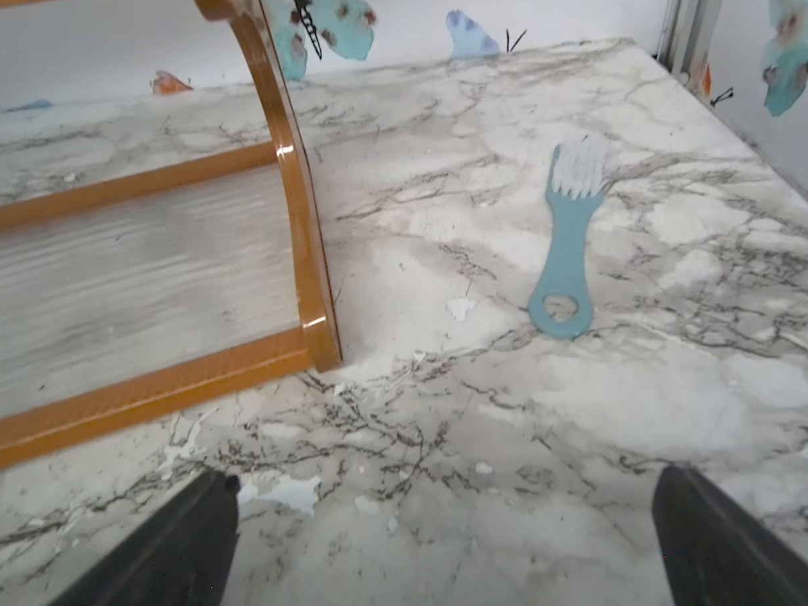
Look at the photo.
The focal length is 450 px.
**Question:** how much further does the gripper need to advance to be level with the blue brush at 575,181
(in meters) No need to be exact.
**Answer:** 0.20 meters

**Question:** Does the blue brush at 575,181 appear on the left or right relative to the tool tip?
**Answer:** right

